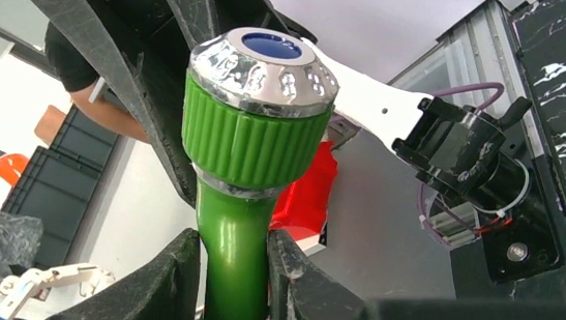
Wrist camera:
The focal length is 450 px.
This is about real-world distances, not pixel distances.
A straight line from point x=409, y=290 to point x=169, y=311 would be 50 centimetres long.
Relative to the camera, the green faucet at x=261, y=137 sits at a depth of 10 centimetres.
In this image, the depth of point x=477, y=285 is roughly 47 centimetres.
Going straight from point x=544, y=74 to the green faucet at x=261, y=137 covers 54 centimetres.
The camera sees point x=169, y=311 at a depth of 9 centimetres.
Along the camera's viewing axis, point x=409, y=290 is 54 centimetres out.
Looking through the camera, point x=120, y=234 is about 209 centimetres away.
